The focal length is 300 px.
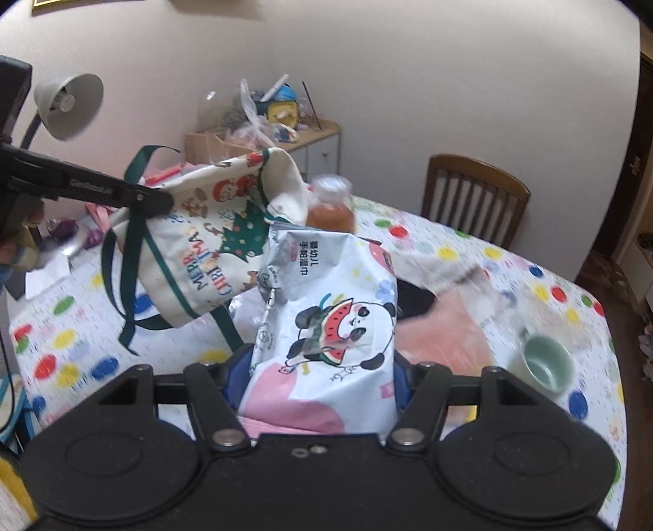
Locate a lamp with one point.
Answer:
(67, 106)

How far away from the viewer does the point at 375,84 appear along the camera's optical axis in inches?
43.06

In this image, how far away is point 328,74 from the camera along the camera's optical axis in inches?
45.39

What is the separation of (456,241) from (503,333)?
0.256 meters

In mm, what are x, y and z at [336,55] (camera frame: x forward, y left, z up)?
(1080, -74, 980)

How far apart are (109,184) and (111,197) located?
10 mm

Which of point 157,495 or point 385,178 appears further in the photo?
point 385,178

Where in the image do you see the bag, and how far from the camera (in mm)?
(212, 253), 260 mm

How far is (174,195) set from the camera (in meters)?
0.238

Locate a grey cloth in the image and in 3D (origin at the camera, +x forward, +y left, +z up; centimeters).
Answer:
(441,266), at (48.8, -20.6, 2.1)

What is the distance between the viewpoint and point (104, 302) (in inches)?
16.71

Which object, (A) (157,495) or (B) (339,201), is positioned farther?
(B) (339,201)

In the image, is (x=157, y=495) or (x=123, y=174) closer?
(x=157, y=495)

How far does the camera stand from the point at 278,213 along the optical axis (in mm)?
288

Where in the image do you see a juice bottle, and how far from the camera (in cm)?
(331,208), 34.3 cm

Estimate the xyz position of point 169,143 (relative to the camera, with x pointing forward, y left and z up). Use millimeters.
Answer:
(905, 530, 473)

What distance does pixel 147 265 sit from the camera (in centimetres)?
22.9

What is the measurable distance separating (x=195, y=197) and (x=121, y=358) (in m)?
0.262

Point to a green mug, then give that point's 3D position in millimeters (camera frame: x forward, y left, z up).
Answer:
(549, 362), at (307, -304, -110)

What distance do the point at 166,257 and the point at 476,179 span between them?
1.207 meters

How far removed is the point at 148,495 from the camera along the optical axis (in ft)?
0.115

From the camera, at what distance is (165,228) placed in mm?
236
